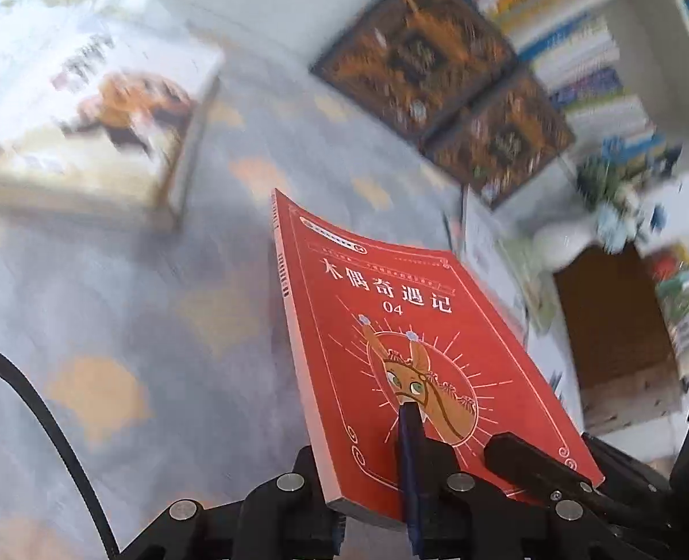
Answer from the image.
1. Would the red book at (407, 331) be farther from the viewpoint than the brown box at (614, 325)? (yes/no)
No
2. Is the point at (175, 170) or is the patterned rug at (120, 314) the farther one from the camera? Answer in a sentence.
Seen from the camera, of the point at (175, 170) and the patterned rug at (120, 314) the further one is the point at (175, 170).
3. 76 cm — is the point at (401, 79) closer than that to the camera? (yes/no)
Yes
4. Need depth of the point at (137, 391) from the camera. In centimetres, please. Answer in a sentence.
Seen from the camera, the point at (137, 391) lies at a depth of 16.5 cm.
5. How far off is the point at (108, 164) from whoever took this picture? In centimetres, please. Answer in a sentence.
The point at (108, 164) is at a depth of 16.6 cm.
